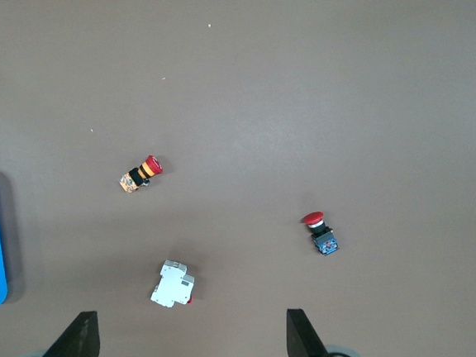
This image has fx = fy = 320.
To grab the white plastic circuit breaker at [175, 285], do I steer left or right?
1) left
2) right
1)

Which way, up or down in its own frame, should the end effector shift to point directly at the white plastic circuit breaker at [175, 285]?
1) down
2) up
1)

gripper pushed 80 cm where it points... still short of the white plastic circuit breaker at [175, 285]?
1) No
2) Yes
1)

